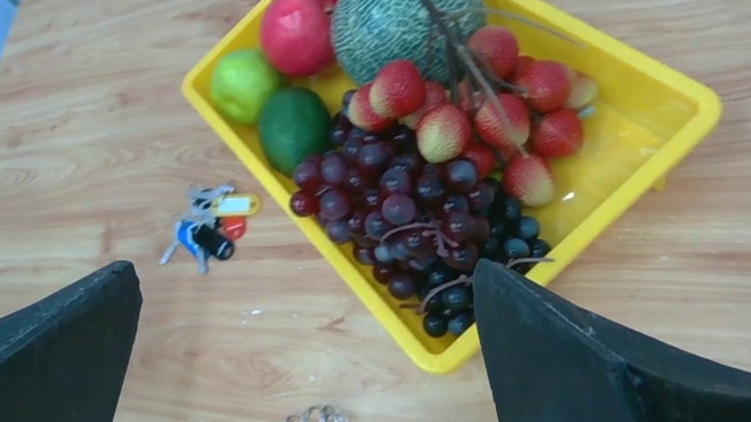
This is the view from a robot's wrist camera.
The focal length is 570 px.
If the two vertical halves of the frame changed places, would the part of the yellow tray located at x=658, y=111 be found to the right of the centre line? No
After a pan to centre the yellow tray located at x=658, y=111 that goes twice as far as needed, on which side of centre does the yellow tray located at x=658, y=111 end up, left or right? Left
